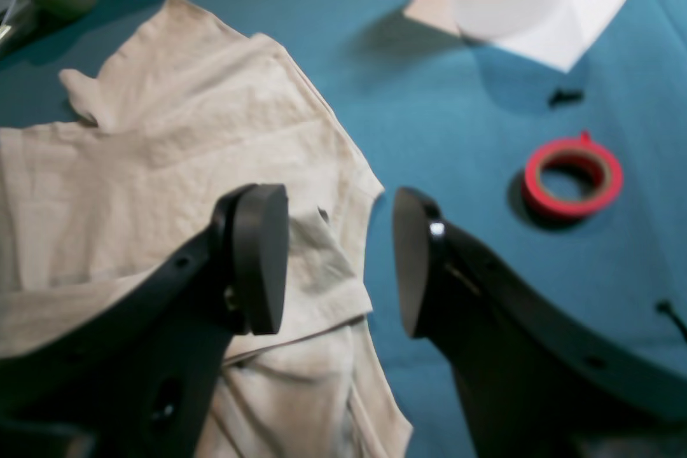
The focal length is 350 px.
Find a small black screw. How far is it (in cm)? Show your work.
Location: (565, 96)
Edges: (549, 100), (582, 91)
Size in the image = sqrt((582 - 549)^2 + (100 - 91)^2) = 34 px
Real size ≈ 2.2 cm
Distance from the camera = focal length * real size / size in the image = 350 * 2.2 / 34 = 22.6 cm
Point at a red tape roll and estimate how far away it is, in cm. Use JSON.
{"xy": [571, 177], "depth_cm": 21.8}
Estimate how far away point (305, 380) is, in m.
0.210
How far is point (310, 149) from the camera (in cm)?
27.0
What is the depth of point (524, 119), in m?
0.240
